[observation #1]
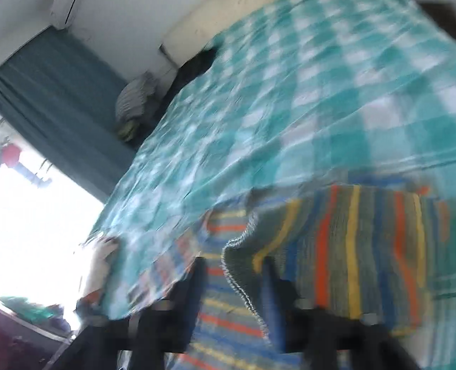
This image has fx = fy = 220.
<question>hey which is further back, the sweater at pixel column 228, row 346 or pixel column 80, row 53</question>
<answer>pixel column 80, row 53</answer>
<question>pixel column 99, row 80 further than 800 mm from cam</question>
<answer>yes</answer>
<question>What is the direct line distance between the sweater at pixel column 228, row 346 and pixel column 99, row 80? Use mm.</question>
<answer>2633 mm</answer>
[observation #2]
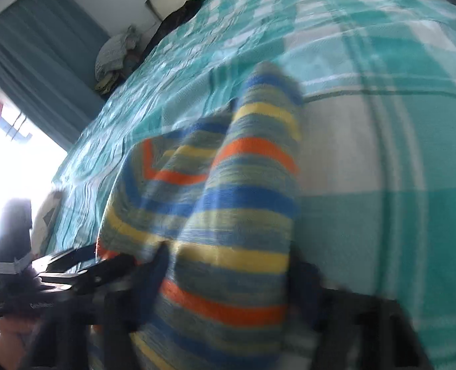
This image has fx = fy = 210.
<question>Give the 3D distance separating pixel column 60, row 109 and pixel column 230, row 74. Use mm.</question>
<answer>1906 mm</answer>
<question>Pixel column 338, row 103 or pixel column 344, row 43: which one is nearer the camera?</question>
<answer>pixel column 338, row 103</answer>
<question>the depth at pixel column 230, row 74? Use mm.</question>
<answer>198 mm</answer>
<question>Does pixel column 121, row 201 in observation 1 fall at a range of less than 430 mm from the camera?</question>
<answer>no</answer>
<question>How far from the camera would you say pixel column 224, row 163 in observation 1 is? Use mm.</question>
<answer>535 mm</answer>
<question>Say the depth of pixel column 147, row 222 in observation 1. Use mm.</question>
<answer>638 mm</answer>
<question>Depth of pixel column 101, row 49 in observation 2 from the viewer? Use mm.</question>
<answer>1460 mm</answer>
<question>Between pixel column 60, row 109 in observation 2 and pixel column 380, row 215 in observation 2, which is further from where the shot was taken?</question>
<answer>pixel column 60, row 109 in observation 2</answer>
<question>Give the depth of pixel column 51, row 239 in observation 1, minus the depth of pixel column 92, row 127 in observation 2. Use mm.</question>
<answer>1285 mm</answer>
